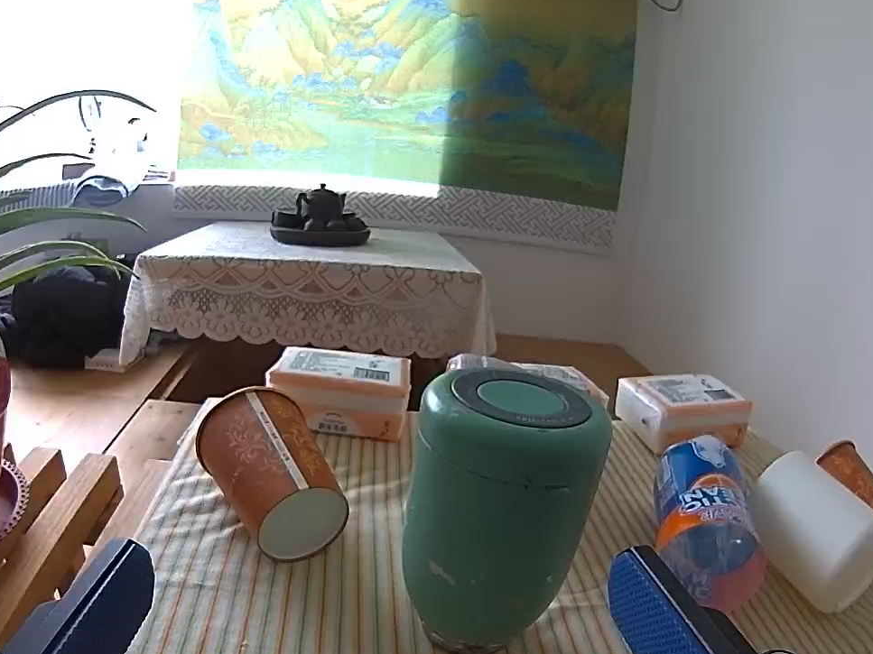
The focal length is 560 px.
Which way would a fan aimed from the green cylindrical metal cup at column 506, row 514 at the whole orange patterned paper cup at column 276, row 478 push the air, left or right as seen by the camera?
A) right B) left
B

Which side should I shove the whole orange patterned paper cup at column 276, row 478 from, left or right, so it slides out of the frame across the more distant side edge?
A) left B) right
A

